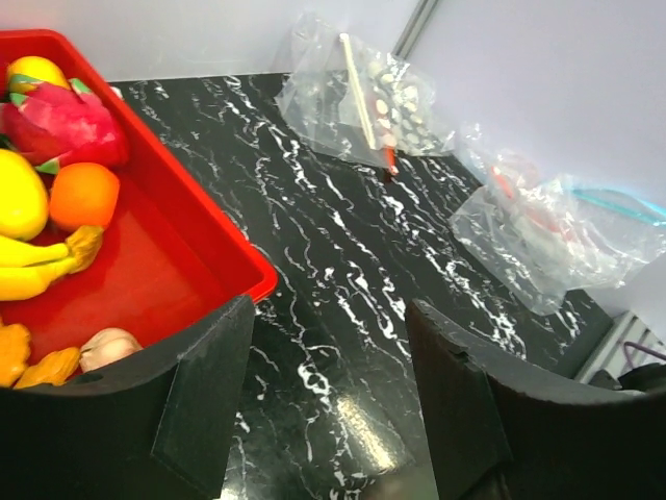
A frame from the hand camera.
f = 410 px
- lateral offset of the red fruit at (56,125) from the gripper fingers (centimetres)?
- Should be 28.2 centimeters to the left.
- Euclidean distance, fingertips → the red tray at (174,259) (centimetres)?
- Around 36.1 centimeters to the red tray.
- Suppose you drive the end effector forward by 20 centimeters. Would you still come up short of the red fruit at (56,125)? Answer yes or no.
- Yes
